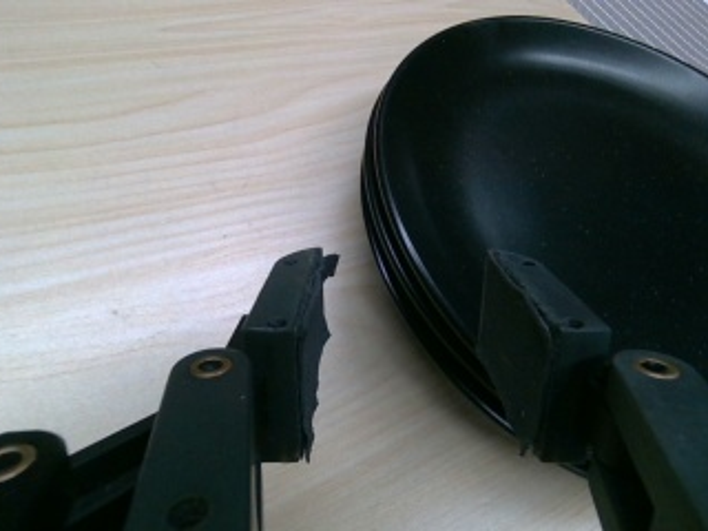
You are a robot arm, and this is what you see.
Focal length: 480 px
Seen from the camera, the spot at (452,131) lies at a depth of eight inches.
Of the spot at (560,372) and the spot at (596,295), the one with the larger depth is the spot at (596,295).
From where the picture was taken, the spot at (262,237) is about seven inches away.
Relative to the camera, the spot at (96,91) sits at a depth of eight inches.
